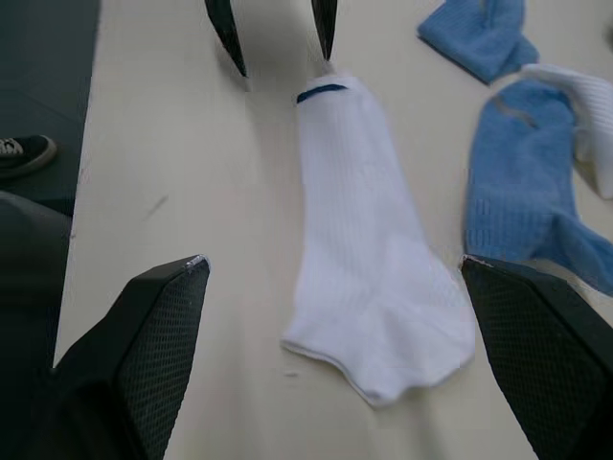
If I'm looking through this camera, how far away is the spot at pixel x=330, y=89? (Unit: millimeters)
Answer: The spot at pixel x=330, y=89 sits about 264 mm away.
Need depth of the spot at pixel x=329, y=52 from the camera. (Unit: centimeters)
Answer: I'd estimate 24.9 cm.
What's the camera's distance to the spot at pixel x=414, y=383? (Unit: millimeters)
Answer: The depth is 179 mm.
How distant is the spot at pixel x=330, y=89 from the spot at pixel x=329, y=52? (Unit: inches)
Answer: It's about 1.0 in.
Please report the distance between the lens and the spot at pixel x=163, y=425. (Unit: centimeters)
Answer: I'd say 7.0 cm.
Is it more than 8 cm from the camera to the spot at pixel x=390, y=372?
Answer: yes
